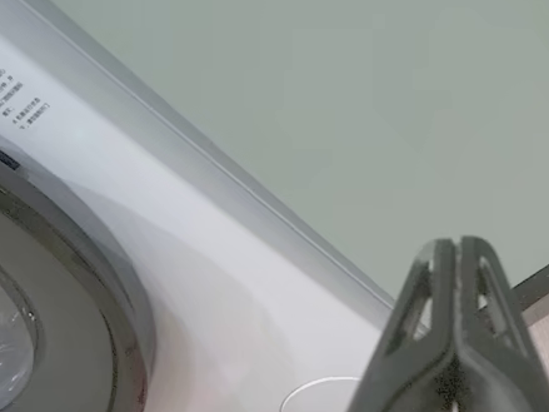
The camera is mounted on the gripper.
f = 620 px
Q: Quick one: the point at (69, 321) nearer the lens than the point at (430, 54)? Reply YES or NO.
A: NO
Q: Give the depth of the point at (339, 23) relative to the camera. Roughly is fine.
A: around 0.47m
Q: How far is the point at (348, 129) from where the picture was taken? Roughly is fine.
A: around 0.51m
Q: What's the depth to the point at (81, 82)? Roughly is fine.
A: around 0.50m
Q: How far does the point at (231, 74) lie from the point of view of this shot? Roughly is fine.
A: around 0.49m
